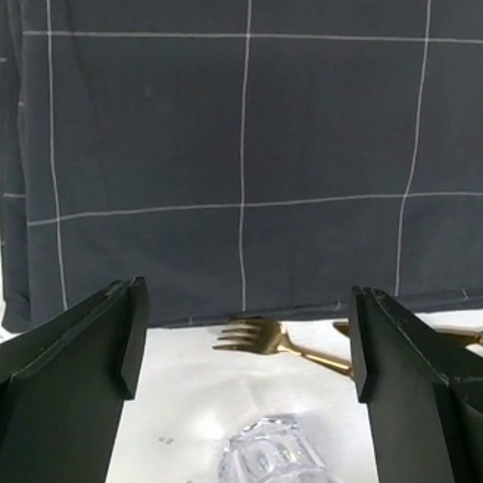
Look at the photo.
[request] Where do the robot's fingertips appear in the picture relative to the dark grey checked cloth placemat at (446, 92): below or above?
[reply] below
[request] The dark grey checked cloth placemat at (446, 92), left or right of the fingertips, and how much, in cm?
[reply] right: 10.5
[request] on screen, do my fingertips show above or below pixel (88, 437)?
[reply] above
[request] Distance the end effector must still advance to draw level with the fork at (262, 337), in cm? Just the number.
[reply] 9.4
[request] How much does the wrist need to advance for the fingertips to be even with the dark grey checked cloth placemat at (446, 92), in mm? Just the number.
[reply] 187
